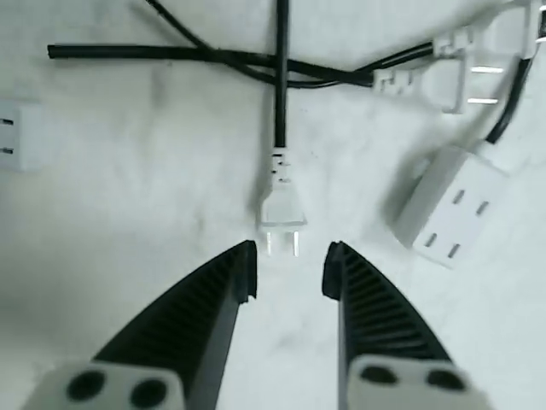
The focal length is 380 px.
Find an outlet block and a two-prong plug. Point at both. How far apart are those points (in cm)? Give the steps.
Outlet block: pixel (448, 214), depth ~ 16.3 cm
Two-prong plug: pixel (281, 207), depth ~ 17.7 cm
Gap in the image plane ~ 7.0 cm
Depth gap = 17.7 - 16.3 = 1.4 cm
Straight-line distance = sqrt(gap in the image plane**2 + depth gap**2) = sqrt(7.0**2 + 1.4**2) = 7.1 cm
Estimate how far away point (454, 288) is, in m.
0.198
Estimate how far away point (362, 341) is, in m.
0.087
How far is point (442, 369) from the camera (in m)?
0.077
